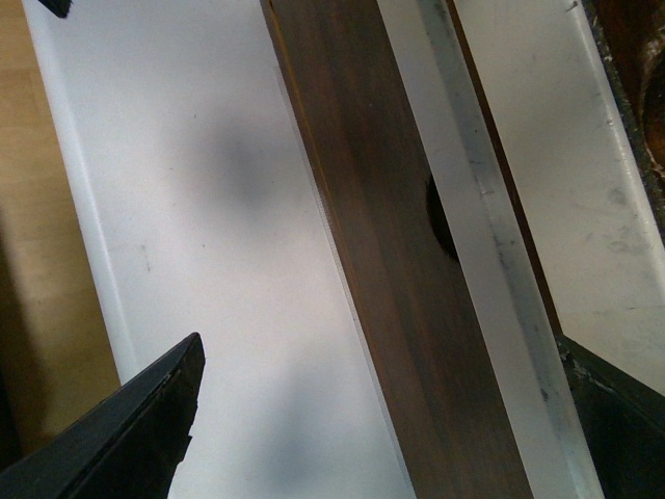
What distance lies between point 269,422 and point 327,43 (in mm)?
194

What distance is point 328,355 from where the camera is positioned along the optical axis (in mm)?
239

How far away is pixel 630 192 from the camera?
8.5 centimetres

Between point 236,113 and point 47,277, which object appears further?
point 47,277

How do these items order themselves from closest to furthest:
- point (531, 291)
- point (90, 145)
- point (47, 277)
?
point (531, 291) → point (90, 145) → point (47, 277)

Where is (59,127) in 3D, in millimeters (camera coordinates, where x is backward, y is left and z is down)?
(-213, 142, -66)

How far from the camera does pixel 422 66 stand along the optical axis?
3.31 inches

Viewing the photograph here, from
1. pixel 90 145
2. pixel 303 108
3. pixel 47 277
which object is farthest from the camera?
pixel 47 277

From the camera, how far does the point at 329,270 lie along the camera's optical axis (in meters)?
0.248

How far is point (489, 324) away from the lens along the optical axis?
0.086 metres

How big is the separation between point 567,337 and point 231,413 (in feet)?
0.558

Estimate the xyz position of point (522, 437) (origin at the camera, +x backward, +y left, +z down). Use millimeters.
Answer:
(-86, -40, 38)

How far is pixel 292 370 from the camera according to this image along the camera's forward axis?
0.230 m

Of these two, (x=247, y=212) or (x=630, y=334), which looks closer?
(x=630, y=334)

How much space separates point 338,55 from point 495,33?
103mm

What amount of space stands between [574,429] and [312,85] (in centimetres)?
19.8

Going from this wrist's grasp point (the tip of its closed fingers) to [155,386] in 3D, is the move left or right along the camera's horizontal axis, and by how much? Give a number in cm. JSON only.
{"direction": "left", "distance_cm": 4.2}

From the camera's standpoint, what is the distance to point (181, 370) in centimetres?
8.7

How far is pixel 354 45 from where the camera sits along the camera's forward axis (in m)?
0.172

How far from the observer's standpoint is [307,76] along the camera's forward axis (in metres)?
0.224

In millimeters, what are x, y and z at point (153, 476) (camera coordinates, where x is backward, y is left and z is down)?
(-78, 34, 42)

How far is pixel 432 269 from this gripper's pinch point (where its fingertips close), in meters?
0.071

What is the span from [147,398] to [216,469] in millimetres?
159

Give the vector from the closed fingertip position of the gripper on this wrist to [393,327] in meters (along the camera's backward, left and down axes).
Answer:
(-0.107, -0.022, 0.014)

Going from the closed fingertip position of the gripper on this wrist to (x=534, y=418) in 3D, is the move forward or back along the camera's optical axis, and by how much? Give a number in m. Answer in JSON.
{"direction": "back", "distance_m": 0.019}

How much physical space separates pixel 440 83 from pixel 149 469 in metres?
0.093

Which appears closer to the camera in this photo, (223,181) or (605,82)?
(605,82)
